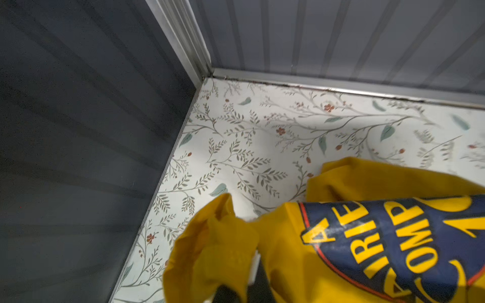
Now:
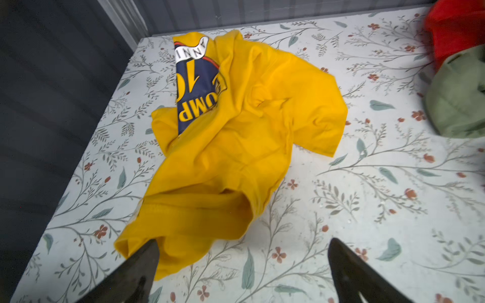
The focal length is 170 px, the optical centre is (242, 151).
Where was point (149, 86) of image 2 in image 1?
[212, 152]
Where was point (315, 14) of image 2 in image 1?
[422, 85]
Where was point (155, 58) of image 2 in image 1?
[219, 113]
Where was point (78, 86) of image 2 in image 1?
[144, 143]
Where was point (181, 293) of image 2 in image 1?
out of view
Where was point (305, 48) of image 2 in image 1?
[402, 150]
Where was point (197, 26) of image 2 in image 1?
[266, 69]
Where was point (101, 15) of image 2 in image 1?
[170, 56]
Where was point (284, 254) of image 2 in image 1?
out of view
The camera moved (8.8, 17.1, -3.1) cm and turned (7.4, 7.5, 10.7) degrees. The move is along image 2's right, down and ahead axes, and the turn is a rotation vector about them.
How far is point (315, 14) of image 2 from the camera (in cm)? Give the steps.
In image 1: (422, 85)
Lens distortion: small, but non-square pixels can throw off triangulation
Estimated depth ~ 38.6 cm
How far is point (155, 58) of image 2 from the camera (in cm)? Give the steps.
In image 1: (219, 113)
Lens distortion: small, but non-square pixels can throw off triangulation
Estimated depth ~ 36.2 cm
